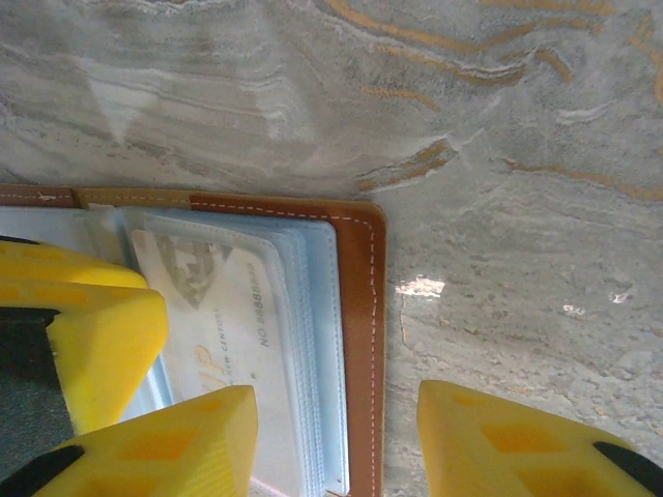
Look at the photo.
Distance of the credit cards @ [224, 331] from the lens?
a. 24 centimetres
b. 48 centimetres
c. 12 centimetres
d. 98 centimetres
c
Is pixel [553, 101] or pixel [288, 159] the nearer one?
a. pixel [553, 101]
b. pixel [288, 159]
a
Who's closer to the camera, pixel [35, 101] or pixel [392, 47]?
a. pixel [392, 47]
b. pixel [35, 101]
a
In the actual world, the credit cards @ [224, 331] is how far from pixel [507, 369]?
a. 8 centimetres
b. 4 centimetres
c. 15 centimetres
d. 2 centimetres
a
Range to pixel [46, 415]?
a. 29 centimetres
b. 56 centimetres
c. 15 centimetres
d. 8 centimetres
d
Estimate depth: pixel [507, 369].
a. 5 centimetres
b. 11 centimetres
b
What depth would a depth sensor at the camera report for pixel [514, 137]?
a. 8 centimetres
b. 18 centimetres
a
